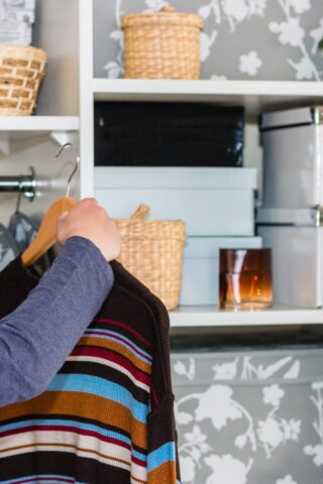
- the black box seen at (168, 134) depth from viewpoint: 2.3 metres
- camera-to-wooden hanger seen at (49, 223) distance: 2.0 metres
